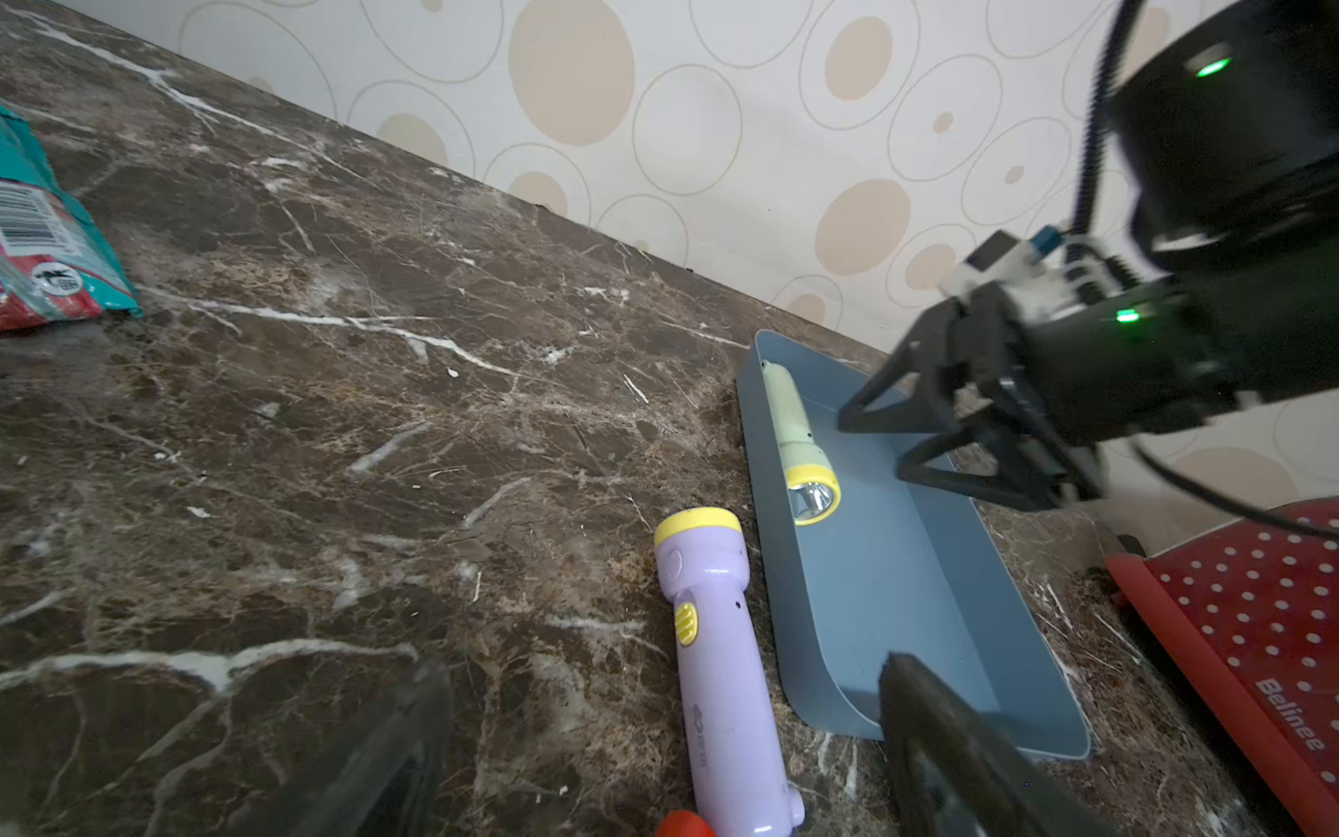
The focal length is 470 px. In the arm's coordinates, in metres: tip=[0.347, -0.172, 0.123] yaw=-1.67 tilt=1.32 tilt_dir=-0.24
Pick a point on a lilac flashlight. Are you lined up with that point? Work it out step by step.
Lilac flashlight: pixel (714, 651)
Going straight down, the gripper lands at: (515, 796)
Offset right in the image ≈ 0.064 m
Offset up in the image ≈ 0.046 m
Image right, in the arm's axes = (cos(yaw), sin(yaw)) = (cos(-1.67), sin(-1.67)) = (-0.099, -0.995)
Image up, in the arm's axes = (-sin(yaw), cos(yaw)) = (0.995, -0.099)
Move = offset right × image right + offset up × image up = 0.064 × (-0.099, -0.995) + 0.046 × (0.995, -0.099) = (0.039, -0.068) m
Target = tip + move = (0.347, -0.172) + (0.039, -0.068) = (0.386, -0.240) m
Distance to move = √(0.039² + (-0.068)²) = 0.078 m
Lined up (within 0.02 m)? 0.078 ≥ 0.02, so no
